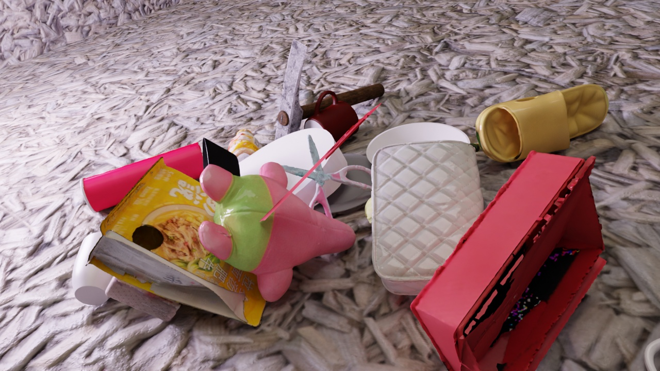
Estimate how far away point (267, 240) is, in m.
0.574
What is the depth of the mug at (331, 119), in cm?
92.0
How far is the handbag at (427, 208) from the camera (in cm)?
59.4
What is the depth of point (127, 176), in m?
0.864
